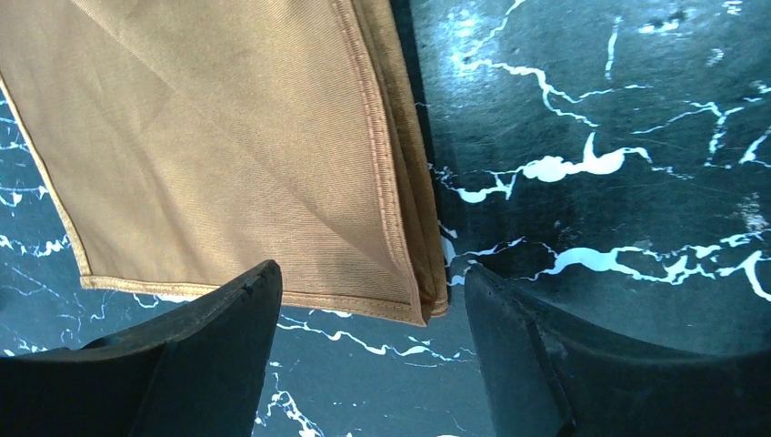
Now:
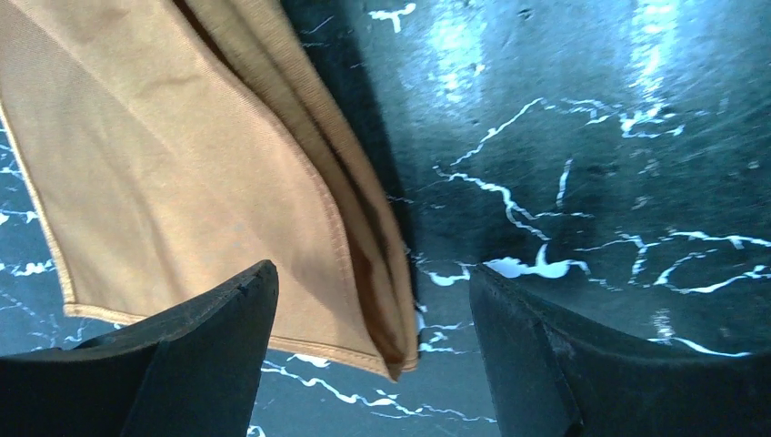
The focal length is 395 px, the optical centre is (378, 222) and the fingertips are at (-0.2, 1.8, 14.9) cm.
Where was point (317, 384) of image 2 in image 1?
[343, 337]
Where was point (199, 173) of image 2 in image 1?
[201, 111]
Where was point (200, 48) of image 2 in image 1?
out of view
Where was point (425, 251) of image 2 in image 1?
[449, 164]
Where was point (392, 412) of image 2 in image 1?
[427, 361]
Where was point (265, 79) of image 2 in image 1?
out of view
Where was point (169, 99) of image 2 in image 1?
[166, 15]
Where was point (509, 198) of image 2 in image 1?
[545, 81]
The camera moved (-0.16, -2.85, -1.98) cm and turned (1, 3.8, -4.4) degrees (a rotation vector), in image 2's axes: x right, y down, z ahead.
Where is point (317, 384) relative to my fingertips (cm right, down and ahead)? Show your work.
In image 1: (343, 337)
Lens distortion: small
Without the rotation = (343, 337) rotated by (-1, -3.8, 4.4) degrees = (307, 341)
Disparity in y = 341 − 384 = -43 px
Pixels from centre = 341 − 222 = 119 px
Depth = (focal length × move down − pixels from centre × move ahead) ÷ disparity = (395 × (-2.85) − 119 × (-1.98)) ÷ (-43) = (-1125.75 − (-235.62)) ÷ (-43) = -890.13 ÷ (-43) = 20.7 cm
Right of the camera = (x − centre x) × depth ÷ focal length = (317 − 378) × 20.7 ÷ 395 = -3.2 cm
Down from the camera = (y − centre y) × depth ÷ focal length = (384 − 222) × 20.7 ÷ 395 = 8.5 cm
Offset = (right, down, depth) − fingertips = (-3.2, 8.5, 20.7) − (-0.2, 1.8, 14.9) = (-3.0, 6.7, 5.8) cm
Between the fingers? no
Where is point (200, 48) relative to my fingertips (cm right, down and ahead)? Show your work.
In image 1: out of view, so can't triangulate
Depth ≈ 15.2 cm
Right of the camera = (x − centre x) × depth ÷ focal length = (200 − 378) × 15.2 ÷ 395 = -6.8 cm
Down from the camera = (y − centre y) × depth ÷ focal length = (48 − 222) × 15.2 ÷ 395 = -6.7 cm
Offset = (right, down, depth) − fingertips = (-6.8, -6.7, 15.2) − (-0.2, 1.8, 14.9) = (-6.6, -8.5, 0.3) cm
Between the fingers? no
